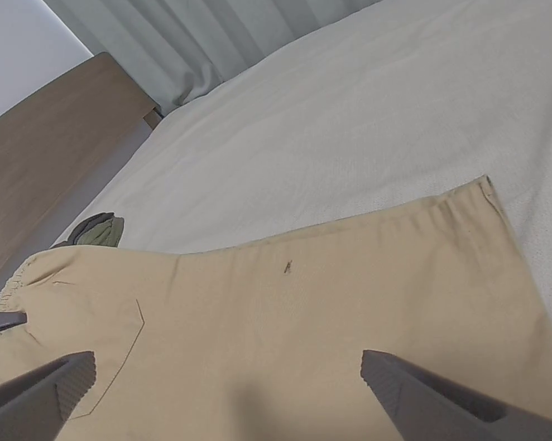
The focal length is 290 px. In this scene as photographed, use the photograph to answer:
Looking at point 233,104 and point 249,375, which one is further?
point 233,104

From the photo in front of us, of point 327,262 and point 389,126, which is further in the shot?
point 389,126

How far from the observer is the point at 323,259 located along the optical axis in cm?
20.8

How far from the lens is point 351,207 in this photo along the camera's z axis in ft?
0.78

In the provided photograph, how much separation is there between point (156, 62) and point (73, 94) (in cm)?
39.2

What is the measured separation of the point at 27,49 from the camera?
2.784 feet

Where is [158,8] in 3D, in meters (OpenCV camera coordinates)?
(-0.459, -0.890, 0.967)

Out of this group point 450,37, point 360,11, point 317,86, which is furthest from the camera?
point 360,11

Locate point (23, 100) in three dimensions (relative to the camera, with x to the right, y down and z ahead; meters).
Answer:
(-0.942, -0.460, 0.786)

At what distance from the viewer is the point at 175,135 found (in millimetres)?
851

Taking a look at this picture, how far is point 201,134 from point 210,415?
641 millimetres

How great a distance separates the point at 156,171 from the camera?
0.67 metres

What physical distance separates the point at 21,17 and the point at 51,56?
0.27 m

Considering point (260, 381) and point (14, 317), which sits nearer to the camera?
point (260, 381)

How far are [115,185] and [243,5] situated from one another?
809 millimetres

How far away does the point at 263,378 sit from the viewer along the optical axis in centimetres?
16.0

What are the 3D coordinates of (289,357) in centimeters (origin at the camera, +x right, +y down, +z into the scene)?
(1.0, 8.1, 16.5)

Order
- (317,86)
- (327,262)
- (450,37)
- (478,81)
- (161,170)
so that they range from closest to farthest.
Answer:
(327,262) < (478,81) < (450,37) < (317,86) < (161,170)

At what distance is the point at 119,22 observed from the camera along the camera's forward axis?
0.98 meters

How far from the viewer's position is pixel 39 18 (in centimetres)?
89.2

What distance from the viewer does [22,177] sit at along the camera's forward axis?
75.5cm

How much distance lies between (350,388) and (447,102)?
0.27 m

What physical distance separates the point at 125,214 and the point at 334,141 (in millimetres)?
473
